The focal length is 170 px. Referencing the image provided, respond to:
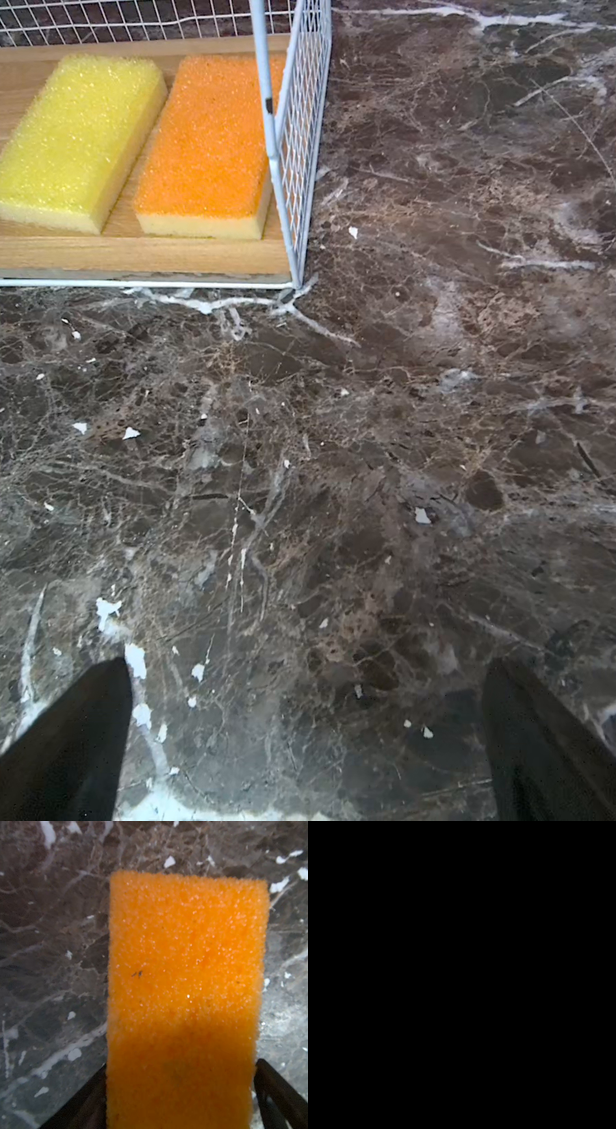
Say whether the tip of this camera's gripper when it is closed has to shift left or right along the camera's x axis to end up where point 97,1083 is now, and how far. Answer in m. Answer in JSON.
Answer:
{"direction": "left", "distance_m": 0.040}

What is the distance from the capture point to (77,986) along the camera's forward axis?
10.5 cm

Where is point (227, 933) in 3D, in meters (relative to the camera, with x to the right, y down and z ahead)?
(0.032, -0.017, 0.071)

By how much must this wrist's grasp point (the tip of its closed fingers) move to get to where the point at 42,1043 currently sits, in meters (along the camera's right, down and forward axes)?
(-0.077, -0.013, 0.016)

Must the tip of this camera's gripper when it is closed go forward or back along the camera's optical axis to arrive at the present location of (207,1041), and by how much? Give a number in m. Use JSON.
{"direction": "back", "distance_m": 0.020}

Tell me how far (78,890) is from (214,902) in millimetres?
73

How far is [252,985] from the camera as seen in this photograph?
71mm

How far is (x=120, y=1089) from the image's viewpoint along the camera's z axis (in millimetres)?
80

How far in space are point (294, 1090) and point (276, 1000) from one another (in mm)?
42

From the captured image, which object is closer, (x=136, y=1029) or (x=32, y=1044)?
(x=136, y=1029)

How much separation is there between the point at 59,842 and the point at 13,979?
0.073 m

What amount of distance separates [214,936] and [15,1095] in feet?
0.449

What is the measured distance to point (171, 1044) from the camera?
0.076m

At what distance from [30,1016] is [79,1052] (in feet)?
0.107

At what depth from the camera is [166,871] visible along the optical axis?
92 mm

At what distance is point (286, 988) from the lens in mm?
86

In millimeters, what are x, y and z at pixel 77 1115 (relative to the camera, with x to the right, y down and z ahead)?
(-26, 47, 69)

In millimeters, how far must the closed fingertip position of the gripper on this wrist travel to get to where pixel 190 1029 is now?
33

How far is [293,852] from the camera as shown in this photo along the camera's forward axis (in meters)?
0.080

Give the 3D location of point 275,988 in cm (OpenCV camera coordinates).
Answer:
(6.8, 0.7, 8.7)

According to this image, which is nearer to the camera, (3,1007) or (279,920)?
(279,920)

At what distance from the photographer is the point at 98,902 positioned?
9.9 centimetres

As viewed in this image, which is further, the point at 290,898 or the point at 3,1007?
the point at 3,1007

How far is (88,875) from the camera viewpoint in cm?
9.8

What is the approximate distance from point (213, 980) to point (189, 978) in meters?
0.010
